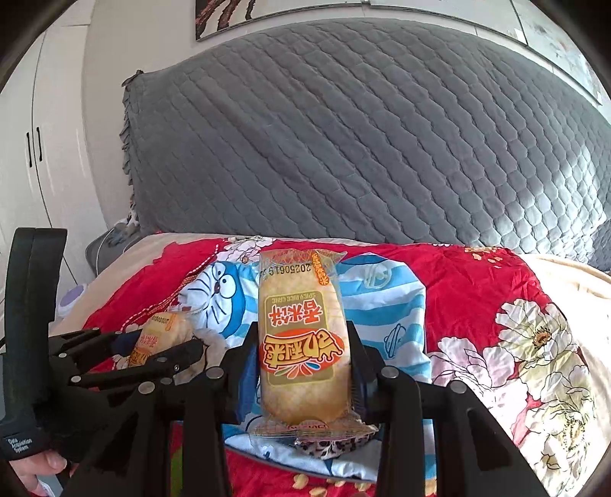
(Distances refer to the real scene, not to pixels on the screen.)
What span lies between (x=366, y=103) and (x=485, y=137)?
0.275 m

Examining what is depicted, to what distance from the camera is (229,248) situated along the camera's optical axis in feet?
1.520

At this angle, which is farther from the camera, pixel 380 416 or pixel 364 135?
pixel 364 135

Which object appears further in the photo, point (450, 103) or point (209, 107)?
point (209, 107)

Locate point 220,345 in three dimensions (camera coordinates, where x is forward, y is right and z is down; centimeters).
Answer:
(21.5, -8.3, 7.8)

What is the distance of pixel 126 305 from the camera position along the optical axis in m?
0.327

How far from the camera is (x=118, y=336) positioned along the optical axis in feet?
0.456

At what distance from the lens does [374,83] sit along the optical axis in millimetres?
359

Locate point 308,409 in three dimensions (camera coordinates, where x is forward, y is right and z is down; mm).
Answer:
(76, 2, 53)

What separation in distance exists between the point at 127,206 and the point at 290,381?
4.677ft

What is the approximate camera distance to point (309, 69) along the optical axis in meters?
0.376

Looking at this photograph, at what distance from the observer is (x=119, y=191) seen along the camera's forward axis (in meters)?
1.000

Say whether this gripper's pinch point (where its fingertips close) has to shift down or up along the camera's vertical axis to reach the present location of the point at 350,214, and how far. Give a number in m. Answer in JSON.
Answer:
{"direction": "up", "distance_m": 0.150}

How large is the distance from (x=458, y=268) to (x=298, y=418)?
352 millimetres

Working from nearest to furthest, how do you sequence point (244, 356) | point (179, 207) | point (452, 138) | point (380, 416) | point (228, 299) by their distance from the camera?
point (380, 416), point (244, 356), point (228, 299), point (452, 138), point (179, 207)

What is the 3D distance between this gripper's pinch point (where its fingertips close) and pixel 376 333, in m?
0.157

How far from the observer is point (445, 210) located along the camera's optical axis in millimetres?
431

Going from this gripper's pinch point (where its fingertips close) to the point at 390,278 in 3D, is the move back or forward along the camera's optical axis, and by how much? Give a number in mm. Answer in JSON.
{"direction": "forward", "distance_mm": 129}

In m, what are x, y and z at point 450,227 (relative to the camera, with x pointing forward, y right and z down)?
(0.441, 0.323, -0.087)

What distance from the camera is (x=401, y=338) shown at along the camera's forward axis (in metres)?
0.220

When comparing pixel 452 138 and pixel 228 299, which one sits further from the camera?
pixel 452 138

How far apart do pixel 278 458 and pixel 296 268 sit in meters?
0.145

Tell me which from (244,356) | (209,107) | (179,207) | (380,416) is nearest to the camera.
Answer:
(380,416)

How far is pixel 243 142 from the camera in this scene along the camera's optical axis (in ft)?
1.580

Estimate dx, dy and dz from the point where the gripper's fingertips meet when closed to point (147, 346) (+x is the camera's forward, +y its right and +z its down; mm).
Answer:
(13, -120, 24)

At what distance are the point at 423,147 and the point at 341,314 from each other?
18.06 inches

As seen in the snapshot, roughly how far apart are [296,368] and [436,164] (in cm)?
49.1
